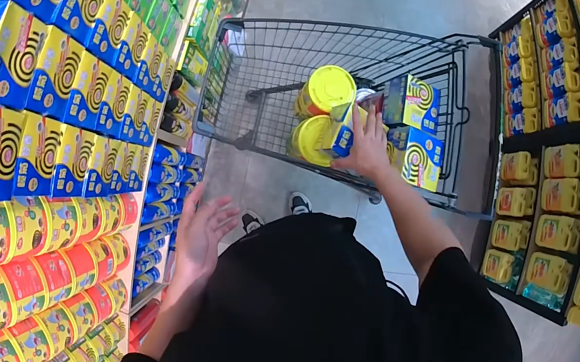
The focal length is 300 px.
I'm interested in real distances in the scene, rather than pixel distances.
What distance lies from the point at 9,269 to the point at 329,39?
1935 mm

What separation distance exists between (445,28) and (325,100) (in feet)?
4.229

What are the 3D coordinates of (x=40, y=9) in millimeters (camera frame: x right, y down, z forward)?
(-349, -235, 257)

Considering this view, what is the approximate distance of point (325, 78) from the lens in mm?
792

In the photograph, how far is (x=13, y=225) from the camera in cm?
31.3

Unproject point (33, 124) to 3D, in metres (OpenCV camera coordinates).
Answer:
(-0.383, -0.075, 0.320)

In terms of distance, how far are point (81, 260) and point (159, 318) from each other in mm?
320

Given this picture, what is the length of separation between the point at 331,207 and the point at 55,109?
4.151 ft

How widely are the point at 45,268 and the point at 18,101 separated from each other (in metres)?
0.336

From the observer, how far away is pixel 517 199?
118.8 cm

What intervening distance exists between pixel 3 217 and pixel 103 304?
444mm

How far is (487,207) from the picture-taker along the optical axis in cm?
62.9

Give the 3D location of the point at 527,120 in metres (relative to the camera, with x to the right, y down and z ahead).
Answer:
(1.230, -0.267, 1.151)

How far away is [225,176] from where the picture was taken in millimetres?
1497

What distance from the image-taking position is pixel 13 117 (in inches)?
10.79

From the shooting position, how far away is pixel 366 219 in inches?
56.60

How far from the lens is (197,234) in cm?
42.4

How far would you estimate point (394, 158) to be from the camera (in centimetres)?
70.3
